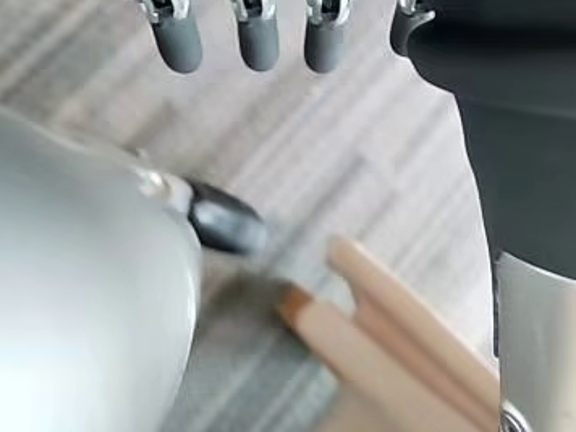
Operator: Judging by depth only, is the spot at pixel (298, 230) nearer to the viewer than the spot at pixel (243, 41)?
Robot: Nope.
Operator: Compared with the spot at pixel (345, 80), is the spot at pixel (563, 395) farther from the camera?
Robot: Nope.
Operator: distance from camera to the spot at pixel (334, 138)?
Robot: Approx. 599 millimetres.
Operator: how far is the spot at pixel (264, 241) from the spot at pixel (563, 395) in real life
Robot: Approx. 517 millimetres.
